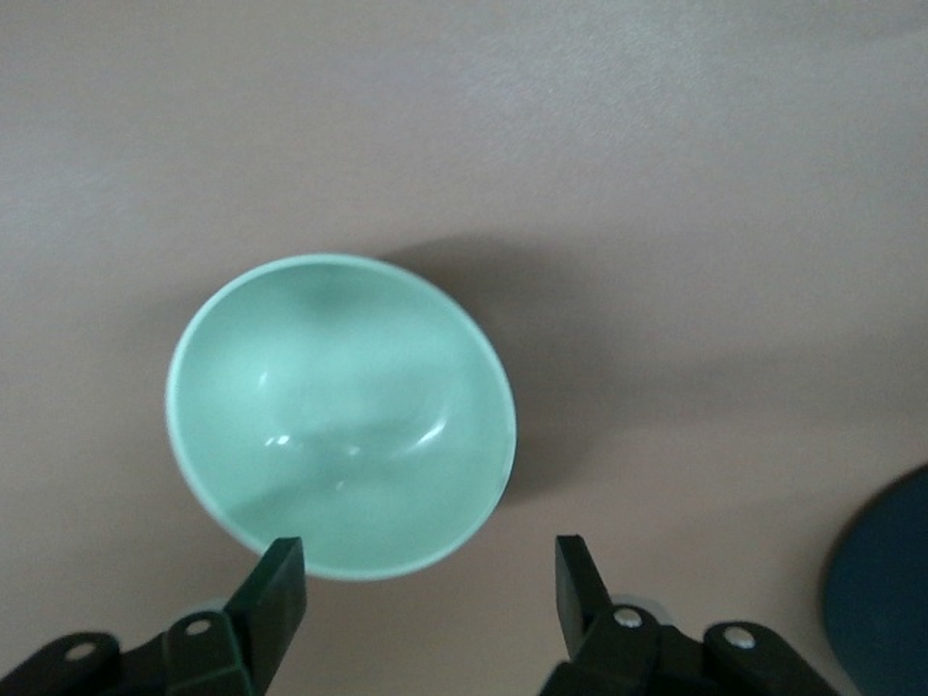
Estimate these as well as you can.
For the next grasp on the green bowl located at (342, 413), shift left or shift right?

left

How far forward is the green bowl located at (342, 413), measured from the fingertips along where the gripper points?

10.2 centimetres

